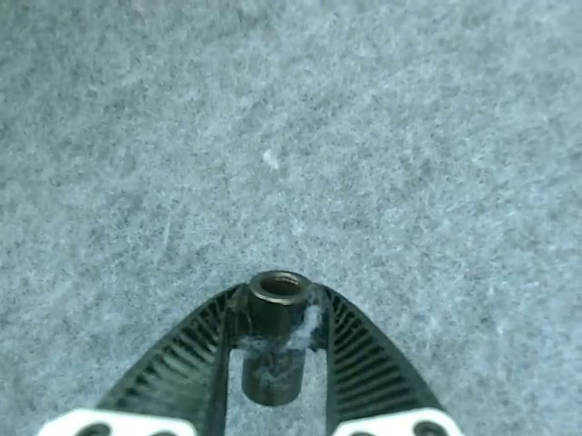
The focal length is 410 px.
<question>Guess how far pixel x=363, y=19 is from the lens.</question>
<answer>16.1cm</answer>
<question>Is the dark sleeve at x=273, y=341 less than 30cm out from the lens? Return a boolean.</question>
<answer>true</answer>
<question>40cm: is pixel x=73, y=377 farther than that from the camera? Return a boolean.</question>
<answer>false</answer>
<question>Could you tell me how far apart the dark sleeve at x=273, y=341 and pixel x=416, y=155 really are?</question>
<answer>8.5cm</answer>
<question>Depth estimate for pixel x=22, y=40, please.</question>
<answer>20.4cm</answer>
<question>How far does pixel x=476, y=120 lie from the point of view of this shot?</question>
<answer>14.6cm</answer>
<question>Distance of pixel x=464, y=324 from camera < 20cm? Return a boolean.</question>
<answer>true</answer>
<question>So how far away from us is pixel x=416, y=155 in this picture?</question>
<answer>15.1cm</answer>
